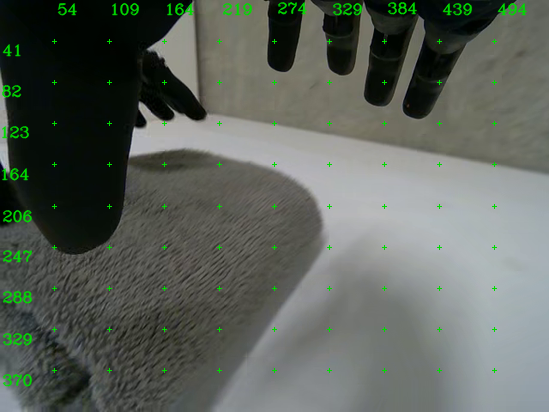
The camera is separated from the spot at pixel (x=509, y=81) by 51.2 centimeters.
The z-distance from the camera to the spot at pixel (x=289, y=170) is 47.8 centimeters.
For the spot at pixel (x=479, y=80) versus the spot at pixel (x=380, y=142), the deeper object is the spot at pixel (x=380, y=142).
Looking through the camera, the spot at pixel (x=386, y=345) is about 19.1 centimeters away.
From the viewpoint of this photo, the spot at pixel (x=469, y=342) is 19.5 centimeters away.
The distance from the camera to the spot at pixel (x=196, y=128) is 74.2 centimeters.
